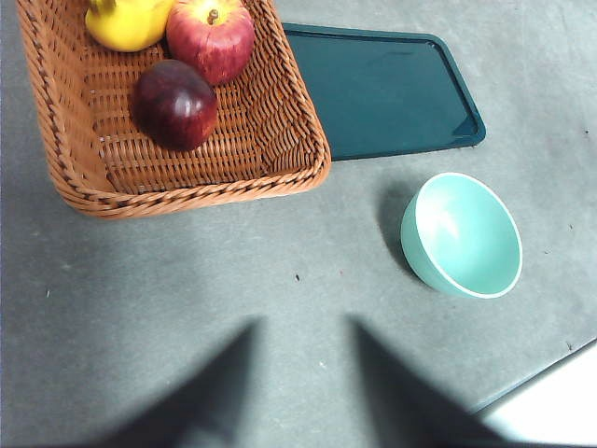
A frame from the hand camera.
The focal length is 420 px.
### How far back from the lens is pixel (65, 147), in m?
0.257 meters

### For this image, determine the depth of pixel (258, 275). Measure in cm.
34.5 centimeters

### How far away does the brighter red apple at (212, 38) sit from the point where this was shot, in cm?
32.3 centimeters

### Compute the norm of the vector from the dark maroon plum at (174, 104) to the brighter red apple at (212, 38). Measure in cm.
6.5 centimeters

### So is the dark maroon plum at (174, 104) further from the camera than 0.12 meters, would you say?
yes

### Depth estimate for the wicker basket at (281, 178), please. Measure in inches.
12.3 inches

